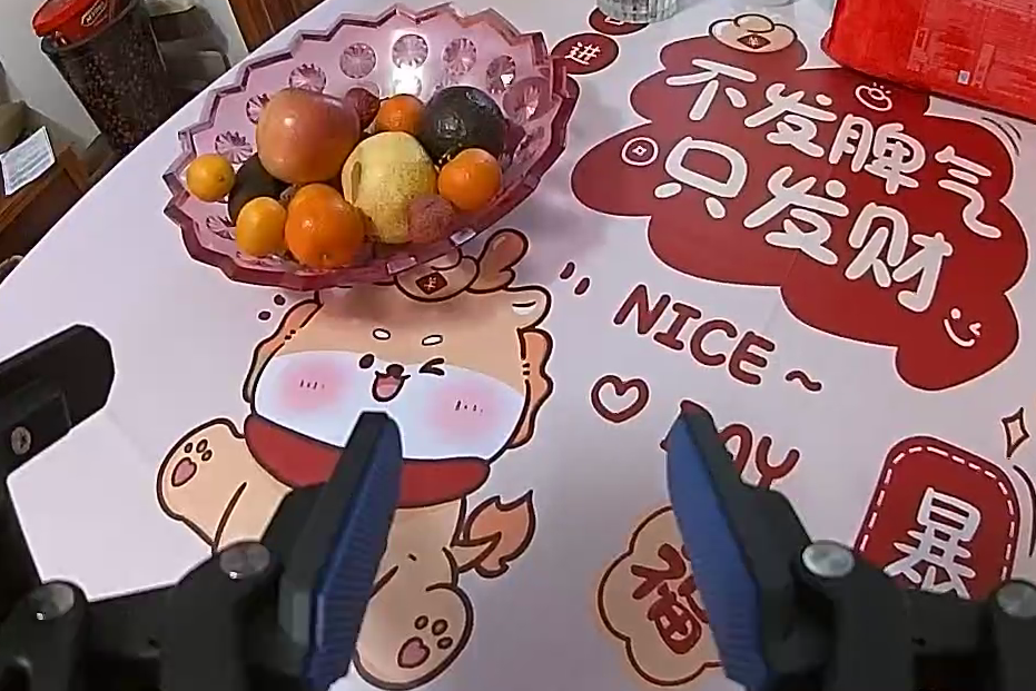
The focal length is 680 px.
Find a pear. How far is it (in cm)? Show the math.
Location: (392, 170)
Opposite edges: (359, 208), (429, 159)
Span in the image = sqrt((429 - 359)^2 + (208 - 159)^2) = 85 px
Physical span ≈ 5.0 cm
Distance = focal length * physical span / span in the image = 680 * 5.0 / 85 = 40.0 cm
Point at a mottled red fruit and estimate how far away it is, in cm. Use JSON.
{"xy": [428, 215], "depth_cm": 37.9}
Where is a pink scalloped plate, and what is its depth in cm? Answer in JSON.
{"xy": [404, 49], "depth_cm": 51.2}
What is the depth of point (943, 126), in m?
0.476
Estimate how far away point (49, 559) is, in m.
0.308
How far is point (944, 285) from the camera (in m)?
0.382
